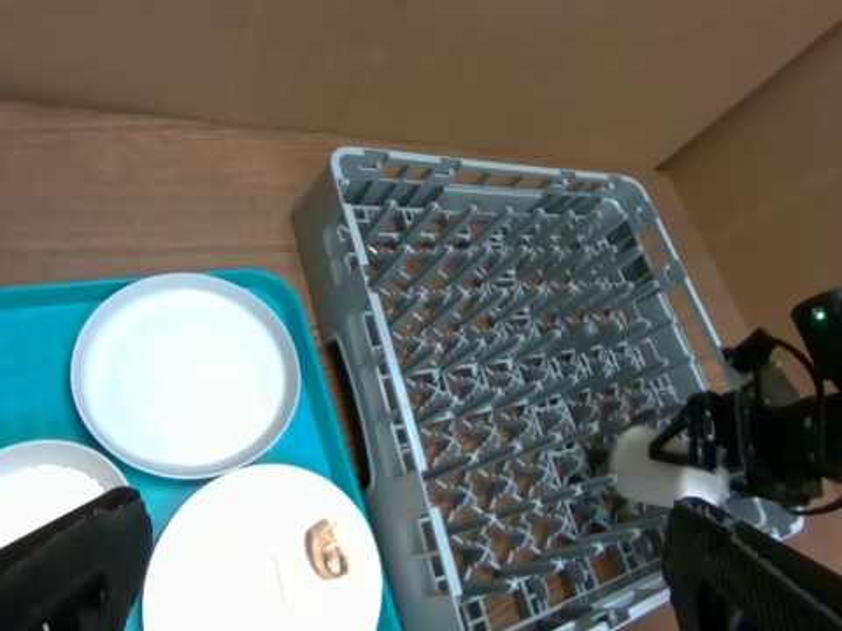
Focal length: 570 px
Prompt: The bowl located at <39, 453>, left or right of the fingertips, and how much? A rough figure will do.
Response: To line the gripper up with the bowl located at <39, 453>, it needs to move 26 cm left.

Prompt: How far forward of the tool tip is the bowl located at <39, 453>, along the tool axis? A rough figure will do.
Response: Measured along the approach axis, the fingertips are short of the bowl located at <39, 453> by 24 cm.

